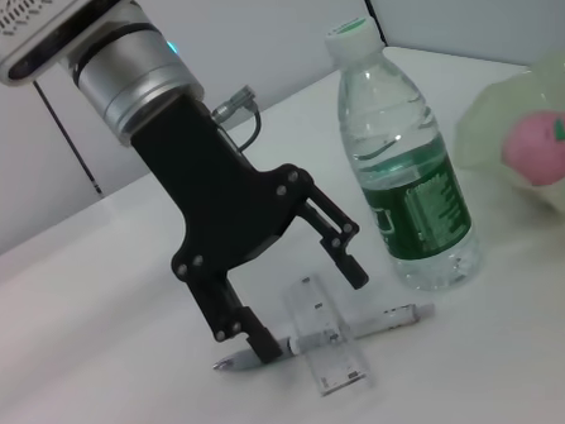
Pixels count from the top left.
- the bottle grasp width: 6 centimetres
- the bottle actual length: 18 centimetres
